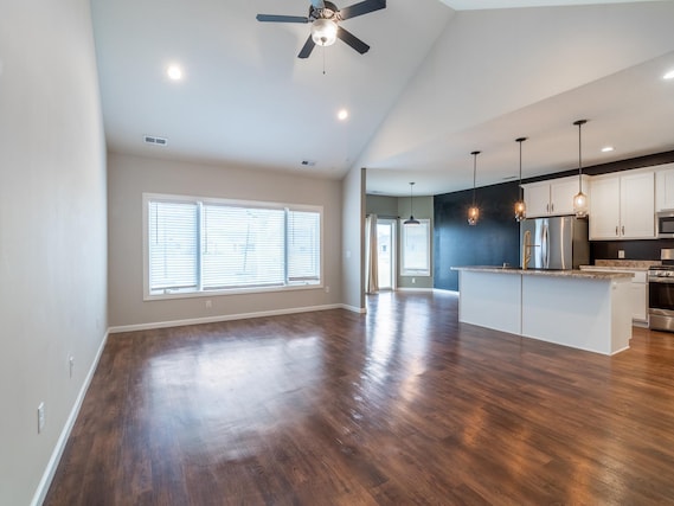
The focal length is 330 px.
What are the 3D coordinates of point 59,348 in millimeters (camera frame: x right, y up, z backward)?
(-1808, -627, -2254)

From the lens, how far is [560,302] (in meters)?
4.27

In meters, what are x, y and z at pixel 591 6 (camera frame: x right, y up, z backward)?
(2.31, 2.23, -2.92)

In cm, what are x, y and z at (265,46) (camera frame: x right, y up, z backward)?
(-85, 250, -407)

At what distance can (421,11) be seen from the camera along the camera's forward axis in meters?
4.12

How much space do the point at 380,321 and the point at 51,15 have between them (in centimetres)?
523

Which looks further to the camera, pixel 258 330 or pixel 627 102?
pixel 258 330

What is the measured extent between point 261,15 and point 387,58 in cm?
222

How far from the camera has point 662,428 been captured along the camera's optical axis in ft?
7.45

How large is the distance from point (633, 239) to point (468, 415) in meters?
5.35

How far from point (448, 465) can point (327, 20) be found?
3.42 metres

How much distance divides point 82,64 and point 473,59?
4091 mm

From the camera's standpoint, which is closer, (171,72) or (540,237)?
(171,72)

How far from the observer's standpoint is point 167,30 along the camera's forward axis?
3.67 m

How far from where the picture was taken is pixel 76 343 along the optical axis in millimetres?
2775

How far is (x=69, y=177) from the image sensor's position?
2.55 meters

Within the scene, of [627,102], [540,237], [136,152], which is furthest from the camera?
[540,237]

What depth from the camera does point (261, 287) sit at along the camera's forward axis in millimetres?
6477

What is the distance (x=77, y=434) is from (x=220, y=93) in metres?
4.02

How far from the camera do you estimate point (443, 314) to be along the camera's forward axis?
640 centimetres

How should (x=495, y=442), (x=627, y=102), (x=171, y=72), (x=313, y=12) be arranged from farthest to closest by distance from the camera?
(x=171, y=72) > (x=627, y=102) > (x=313, y=12) > (x=495, y=442)

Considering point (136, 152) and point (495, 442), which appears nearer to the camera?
point (495, 442)

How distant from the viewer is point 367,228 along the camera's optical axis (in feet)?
31.7
